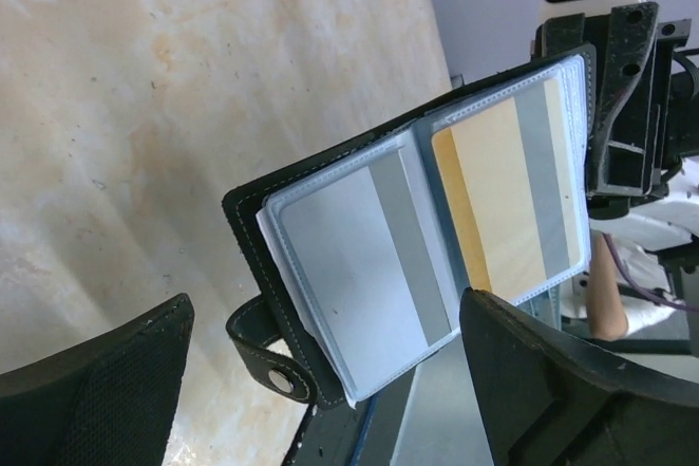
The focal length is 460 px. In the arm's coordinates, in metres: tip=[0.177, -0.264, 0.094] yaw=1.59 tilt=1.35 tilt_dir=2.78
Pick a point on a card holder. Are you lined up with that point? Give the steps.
Card holder: at (298, 376)
Going straight down, the gripper lands at: (312, 302)
Gap right in the image ≈ 0.004 m
Gap up in the image ≈ -0.024 m
Image right, in the arm's axes = (cos(yaw), sin(yaw)) = (cos(1.59), sin(1.59)) = (-0.019, 1.000)
Image up, in the arm's axes = (-sin(yaw), cos(yaw)) = (-1.000, -0.019)
Move = gap right × image right + gap up × image up = 0.004 × (-0.019, 1.000) + (-0.024) × (-1.000, -0.019) = (0.024, 0.004) m
New position = tip + move = (0.177, -0.264) + (0.024, 0.004) = (0.201, -0.260) m
Length of the move = √(0.024² + 0.004²) = 0.024 m
Lined up (within 0.02 m)? 0.024 ≥ 0.02, so no
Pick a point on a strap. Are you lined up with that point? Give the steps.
Strap: at (251, 327)
Going straight down, the gripper lands at: (312, 302)
Gap right in the image ≈ -0.004 m
Gap up in the image ≈ -0.007 m
Image right, in the arm's axes = (cos(yaw), sin(yaw)) = (cos(1.59), sin(1.59)) = (-0.019, 1.000)
Image up, in the arm's axes = (-sin(yaw), cos(yaw)) = (-1.000, -0.019)
Move = gap right × image right + gap up × image up = -0.004 × (-0.019, 1.000) + (-0.007) × (-1.000, -0.019) = (0.007, -0.004) m
New position = tip + move = (0.177, -0.264) + (0.007, -0.004) = (0.184, -0.268) m
Length of the move = √(0.007² + (-0.004)²) = 0.008 m
Lined up (within 0.02 m)? 0.008 < 0.02, so yes
